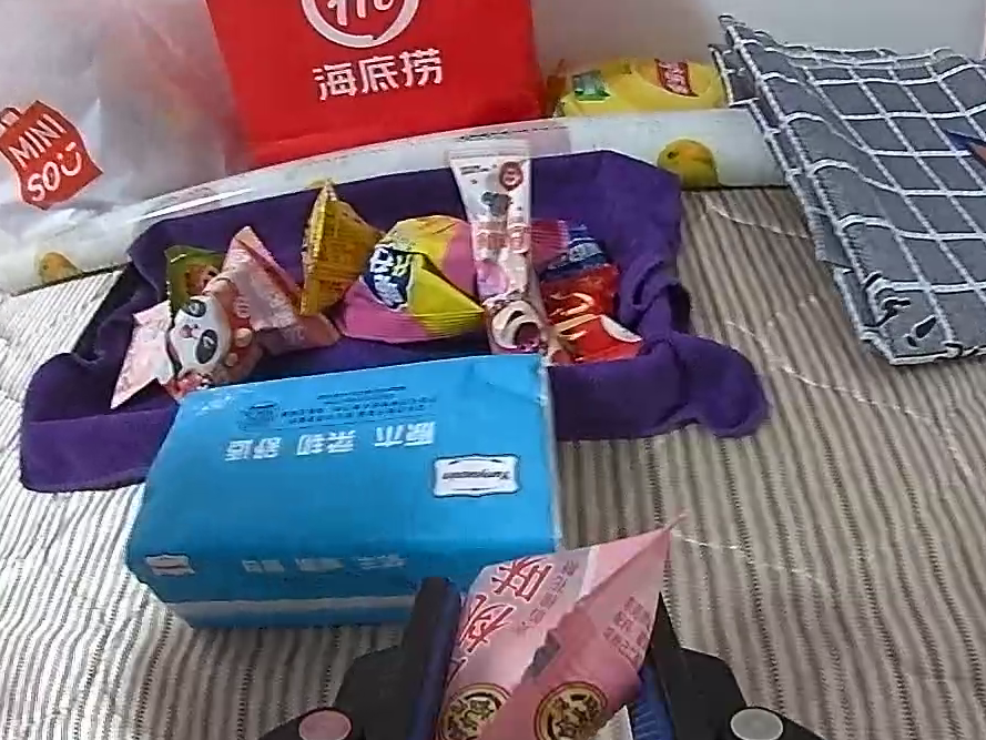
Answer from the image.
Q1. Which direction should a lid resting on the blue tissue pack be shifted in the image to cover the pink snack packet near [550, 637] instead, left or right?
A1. Right

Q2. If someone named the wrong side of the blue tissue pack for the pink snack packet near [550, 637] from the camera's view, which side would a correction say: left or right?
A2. Right

